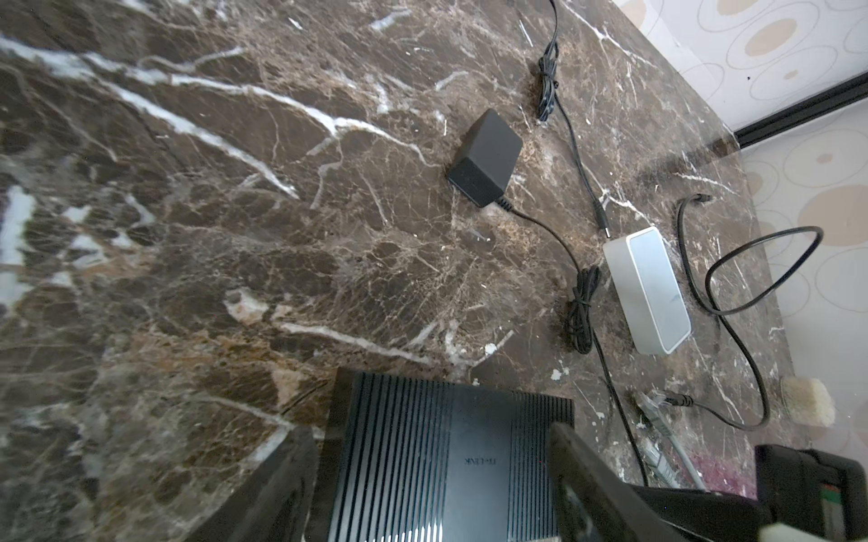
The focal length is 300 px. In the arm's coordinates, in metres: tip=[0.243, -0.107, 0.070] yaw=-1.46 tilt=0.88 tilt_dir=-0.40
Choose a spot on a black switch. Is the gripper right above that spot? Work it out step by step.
Black switch: at (451, 450)
Where the gripper would land: (378, 424)
Gap right in the picture ≈ 0.035 m
Gap up in the picture ≈ -0.013 m
Picture right, in the arm's axes = (cos(yaw), sin(yaw)) = (cos(-1.46), sin(-1.46)) = (0.111, -0.994)
Picture up, in the arm's axes = (-sin(yaw), cos(yaw)) = (0.994, 0.111)
Move = gap right × picture right + gap up × picture up = 0.035 × (0.111, -0.994) + (-0.013) × (0.994, 0.111) = (-0.009, -0.036) m
Target = tip + move = (0.243, -0.107) + (-0.009, -0.036) = (0.234, -0.143) m
Length of the move = √((-0.009)² + (-0.036)²) = 0.037 m
Lined up (within 0.02 m)? 0.037 ≥ 0.02, so no
